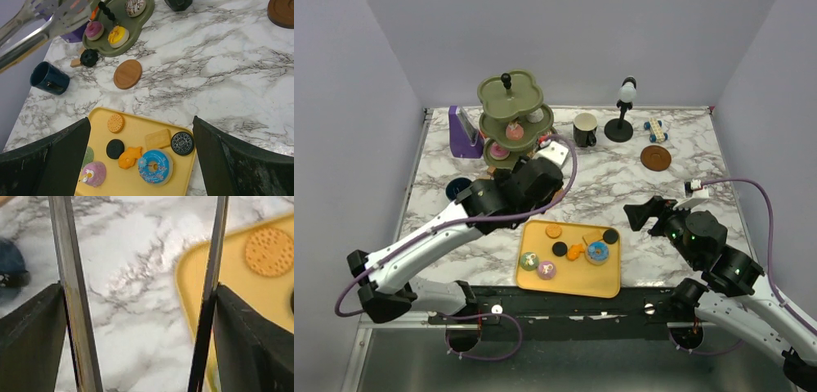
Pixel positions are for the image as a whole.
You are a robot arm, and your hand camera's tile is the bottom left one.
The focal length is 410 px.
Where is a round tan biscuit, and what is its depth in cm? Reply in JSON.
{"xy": [270, 251], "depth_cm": 38.6}
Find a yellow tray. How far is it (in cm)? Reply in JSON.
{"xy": [264, 294], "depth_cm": 39.7}
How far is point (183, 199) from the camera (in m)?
0.424
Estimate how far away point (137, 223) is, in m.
0.438
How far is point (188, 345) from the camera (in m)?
0.419
